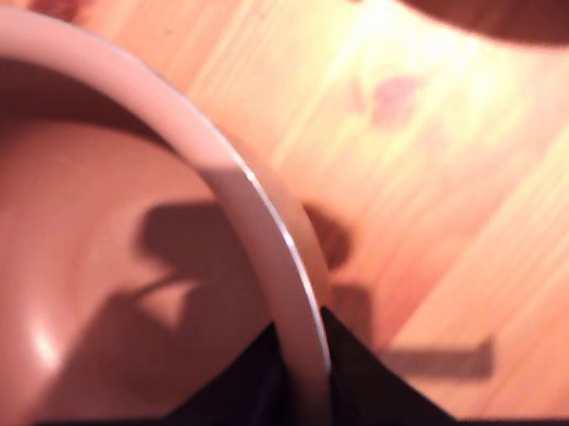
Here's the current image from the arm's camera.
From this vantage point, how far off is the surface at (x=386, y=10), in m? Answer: 0.213 m
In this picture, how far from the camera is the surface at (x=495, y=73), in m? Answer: 0.211 m
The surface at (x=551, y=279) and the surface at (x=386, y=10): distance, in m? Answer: 0.141 m
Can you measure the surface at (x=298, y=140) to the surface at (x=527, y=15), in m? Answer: 0.109 m
